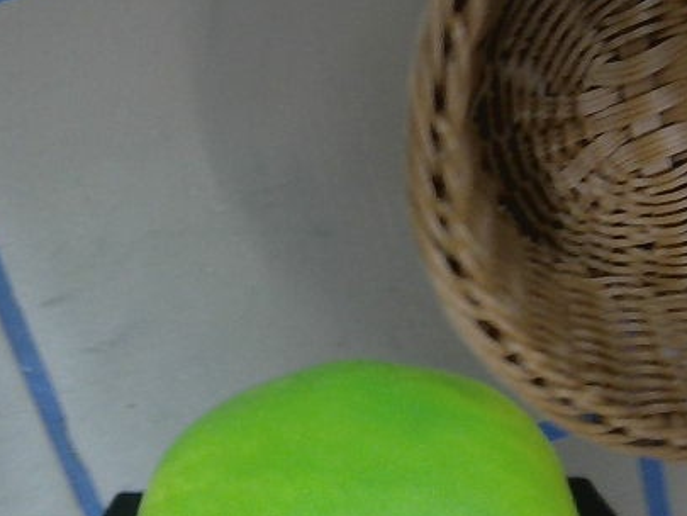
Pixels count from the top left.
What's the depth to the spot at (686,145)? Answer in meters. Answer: About 0.302 meters
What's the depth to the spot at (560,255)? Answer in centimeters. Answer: About 30.9 centimeters
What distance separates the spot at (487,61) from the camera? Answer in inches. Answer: About 11.5 inches
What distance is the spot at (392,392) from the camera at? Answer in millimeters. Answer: About 142 millimeters
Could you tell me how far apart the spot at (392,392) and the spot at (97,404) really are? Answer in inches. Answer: About 8.5 inches
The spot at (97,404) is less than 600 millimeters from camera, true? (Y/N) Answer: Y
